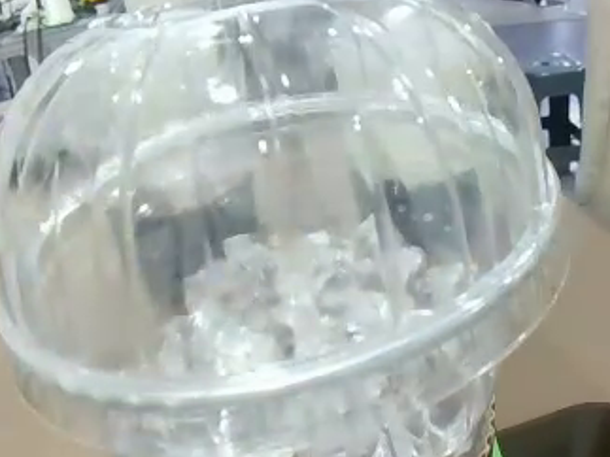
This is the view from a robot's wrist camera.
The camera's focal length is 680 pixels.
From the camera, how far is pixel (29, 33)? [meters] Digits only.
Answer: 2.233
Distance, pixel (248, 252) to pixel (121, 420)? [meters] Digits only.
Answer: 0.027
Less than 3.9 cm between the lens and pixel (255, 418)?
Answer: no
